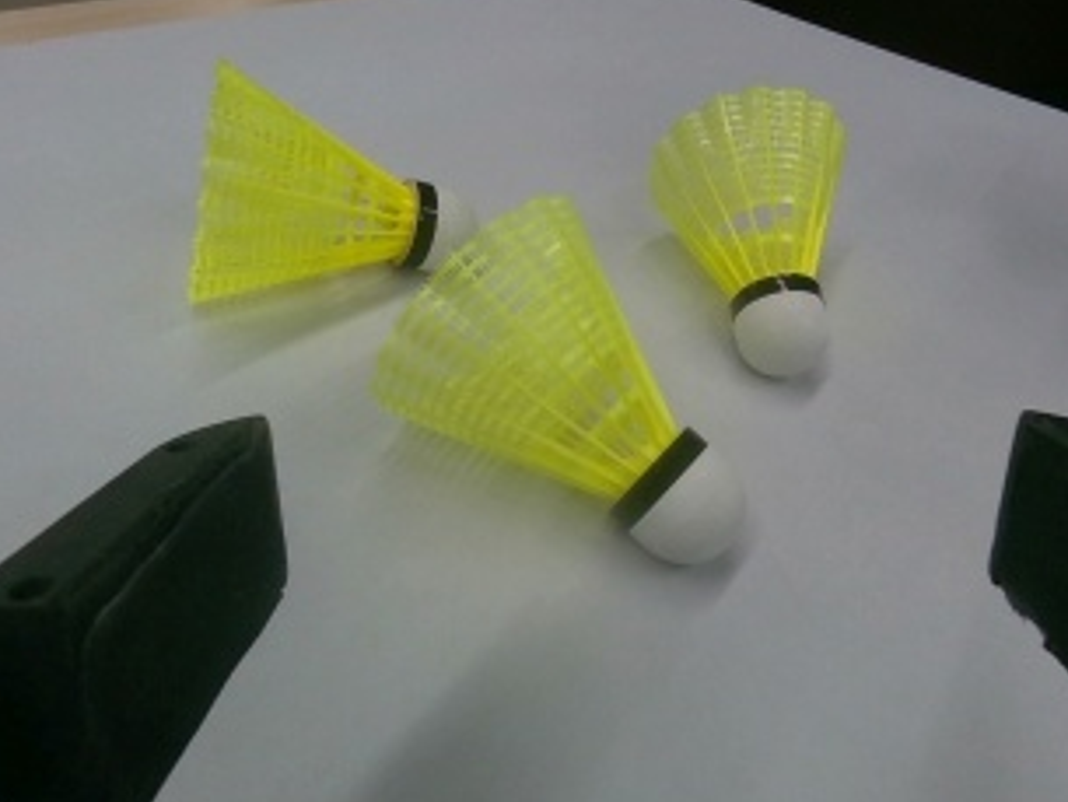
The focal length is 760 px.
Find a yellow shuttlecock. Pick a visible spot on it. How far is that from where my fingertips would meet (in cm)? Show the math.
Where the fingertips would meet: at (630, 439), depth ≈ 11.2 cm
Yellow shuttlecock: at (747, 159), depth ≈ 22.5 cm
Ahead = object depth - fingertip depth = 22.5 - 11.2 = 11.3 cm
Right of the fingertips ≈ 4.6 cm
Down from the fingertips ≈ -7.6 cm
Straight-line distance = √(ahead² + right² + down²) = √(11.3² + 4.6² + (-7.6)²) = 14.4 cm
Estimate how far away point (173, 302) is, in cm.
21.2
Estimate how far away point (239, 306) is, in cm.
21.4
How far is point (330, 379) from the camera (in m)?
0.199
